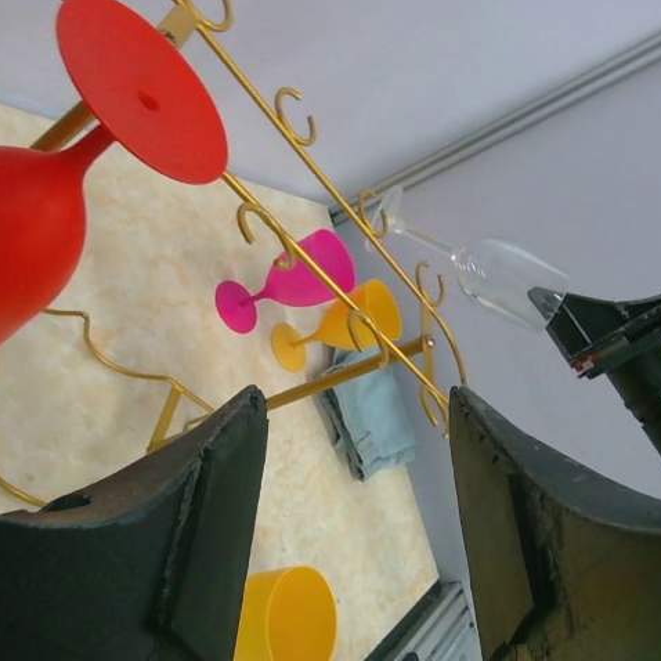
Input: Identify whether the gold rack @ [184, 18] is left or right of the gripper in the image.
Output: left
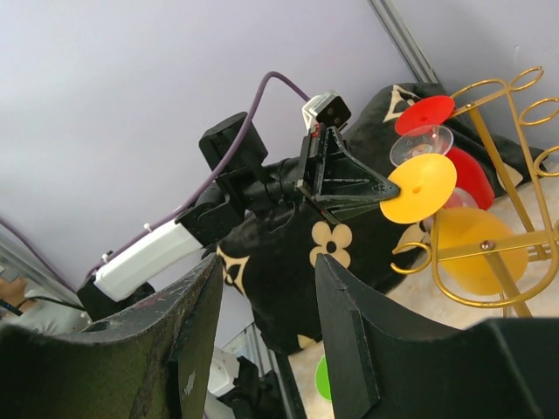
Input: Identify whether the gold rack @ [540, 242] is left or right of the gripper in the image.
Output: right
